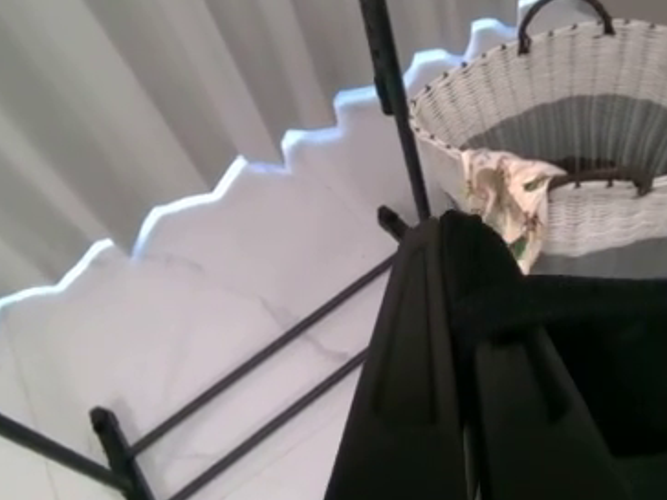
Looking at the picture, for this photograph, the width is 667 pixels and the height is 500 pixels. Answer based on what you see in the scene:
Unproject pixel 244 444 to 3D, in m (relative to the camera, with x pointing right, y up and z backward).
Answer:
(-0.161, -0.361, -1.117)

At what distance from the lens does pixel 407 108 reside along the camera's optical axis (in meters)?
0.905

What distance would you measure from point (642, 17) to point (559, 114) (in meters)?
0.729

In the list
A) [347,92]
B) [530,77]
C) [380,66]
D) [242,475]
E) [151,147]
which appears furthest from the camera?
[347,92]

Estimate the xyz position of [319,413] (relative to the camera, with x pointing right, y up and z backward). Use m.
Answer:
(-0.022, -0.307, -1.120)

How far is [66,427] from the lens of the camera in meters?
1.239

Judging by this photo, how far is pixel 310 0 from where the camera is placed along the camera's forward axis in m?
1.336

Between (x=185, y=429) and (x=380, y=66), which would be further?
(x=185, y=429)

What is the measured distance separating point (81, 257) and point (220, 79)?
535 millimetres

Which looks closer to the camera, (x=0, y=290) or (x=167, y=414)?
(x=167, y=414)

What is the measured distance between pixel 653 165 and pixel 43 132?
45.81 inches

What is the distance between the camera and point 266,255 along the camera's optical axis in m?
1.382

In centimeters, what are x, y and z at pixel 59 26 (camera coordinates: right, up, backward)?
(-49.7, 40.9, -113.8)

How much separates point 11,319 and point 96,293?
7.81 inches

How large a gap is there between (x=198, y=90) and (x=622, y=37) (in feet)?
2.929

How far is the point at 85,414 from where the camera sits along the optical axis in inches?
49.14

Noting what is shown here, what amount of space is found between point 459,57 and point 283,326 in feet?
2.969

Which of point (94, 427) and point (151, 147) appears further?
point (151, 147)

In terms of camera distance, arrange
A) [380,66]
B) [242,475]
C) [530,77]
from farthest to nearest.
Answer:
[242,475], [530,77], [380,66]

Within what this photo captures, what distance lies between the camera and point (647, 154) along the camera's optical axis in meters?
1.012

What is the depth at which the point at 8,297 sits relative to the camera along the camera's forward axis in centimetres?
143.4

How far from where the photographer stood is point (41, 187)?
1.307 m

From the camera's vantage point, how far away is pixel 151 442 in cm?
116.4
